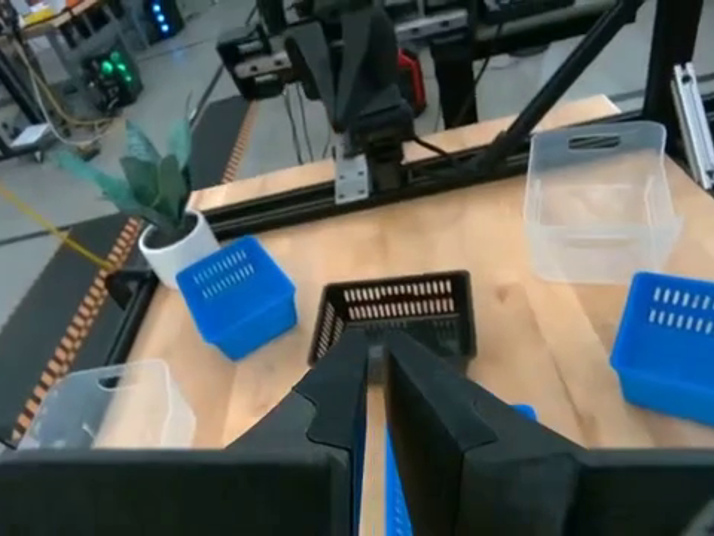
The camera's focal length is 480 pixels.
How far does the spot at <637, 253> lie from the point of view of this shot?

0.472 m

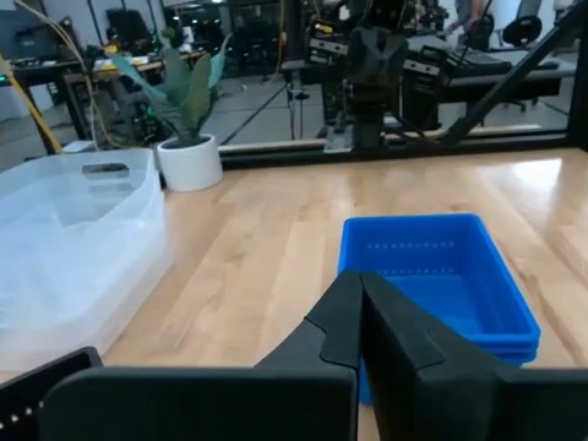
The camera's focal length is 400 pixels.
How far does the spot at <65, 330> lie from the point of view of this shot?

0.309 m

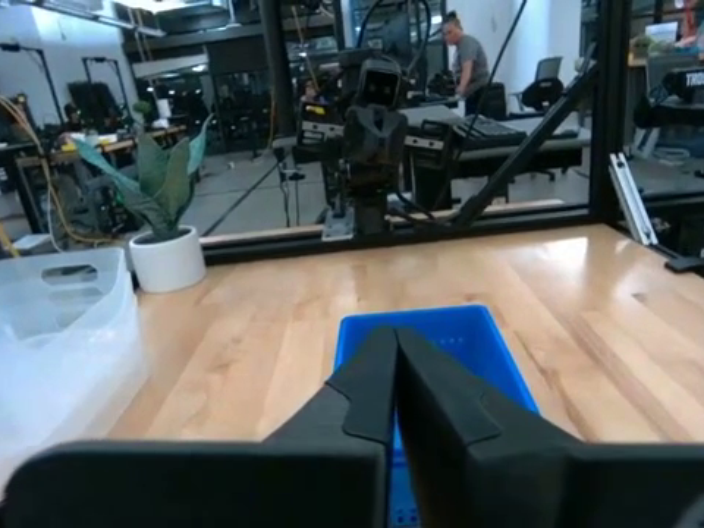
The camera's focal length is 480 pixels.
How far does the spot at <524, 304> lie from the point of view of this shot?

0.516 m

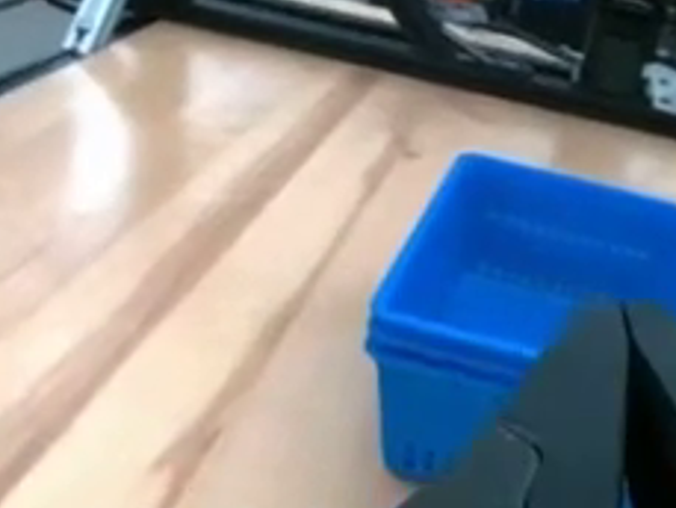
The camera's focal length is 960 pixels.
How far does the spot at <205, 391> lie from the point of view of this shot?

0.377 m

